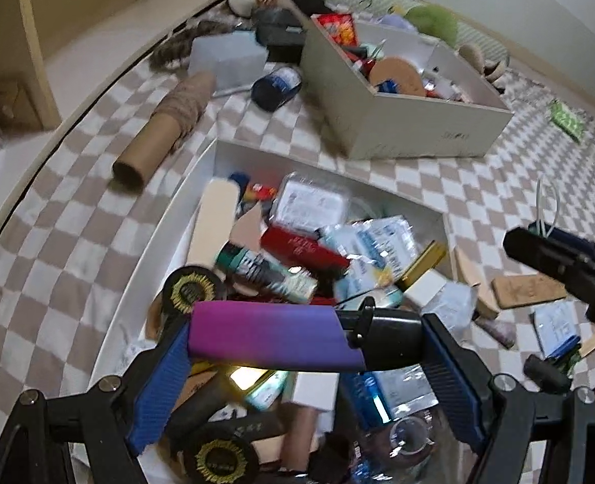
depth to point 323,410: 19 centimeters
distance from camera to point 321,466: 17 centimeters
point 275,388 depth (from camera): 21 centimeters
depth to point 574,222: 46 centimeters
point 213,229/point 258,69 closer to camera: point 213,229
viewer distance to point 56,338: 20 centimeters
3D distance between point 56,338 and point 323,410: 22 centimeters
